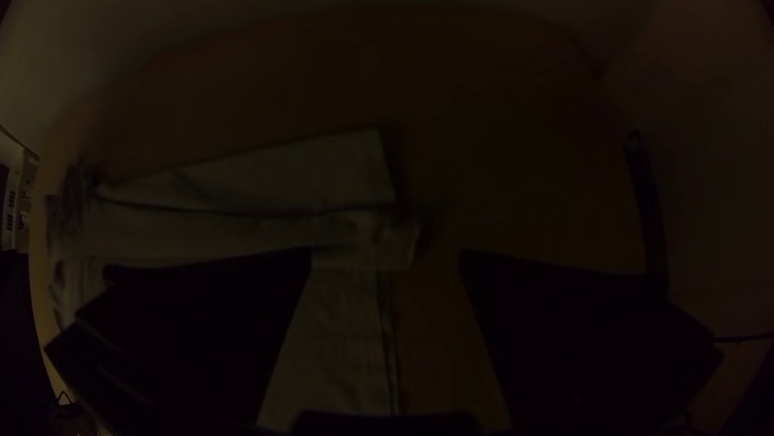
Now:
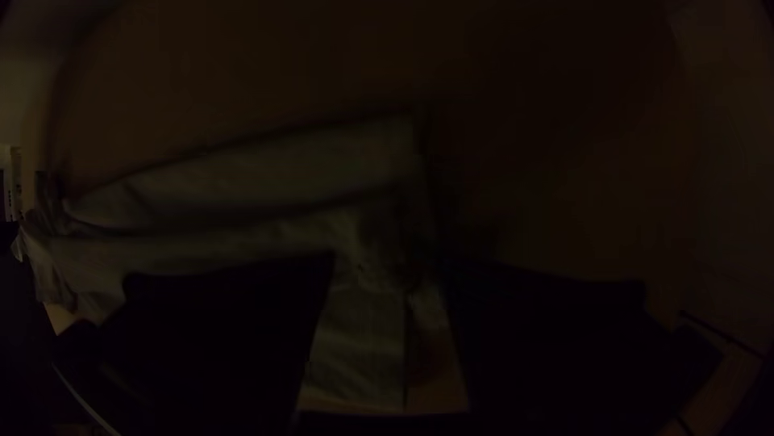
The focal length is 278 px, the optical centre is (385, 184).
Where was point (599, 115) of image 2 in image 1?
[512, 130]
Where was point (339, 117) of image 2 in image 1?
[343, 134]
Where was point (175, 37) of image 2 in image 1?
[235, 81]
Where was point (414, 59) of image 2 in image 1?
[387, 104]
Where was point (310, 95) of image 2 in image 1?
[326, 122]
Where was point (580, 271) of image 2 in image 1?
[514, 235]
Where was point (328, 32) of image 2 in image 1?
[338, 89]
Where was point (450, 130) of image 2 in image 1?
[406, 141]
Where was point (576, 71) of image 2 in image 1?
[492, 105]
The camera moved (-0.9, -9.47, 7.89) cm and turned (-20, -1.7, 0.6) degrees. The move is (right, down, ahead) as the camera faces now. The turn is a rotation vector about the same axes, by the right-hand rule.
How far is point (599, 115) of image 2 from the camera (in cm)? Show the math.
Match in image 1: (512, 130)
Lens distortion: too large to triangulate
Depth ≈ 14.1 cm
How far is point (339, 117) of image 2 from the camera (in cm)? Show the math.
Match in image 1: (343, 134)
Lens distortion: small
Corrected for the turn = (343, 134) rotated by (20, 1.7, -0.6) degrees = (345, 23)
Parallax in y = 23 - 117 = -94 px
Pixels from centre = 23 - 184 = -161 px
Depth = (focal length * move down - pixels from centre * move ahead) / parallax = (278 * (-9.47) - (-161) * 7.89) / (-94) = (-2632.66 - (-1270.29)) / (-94) = -1362.37 / (-94) = 14.5 cm
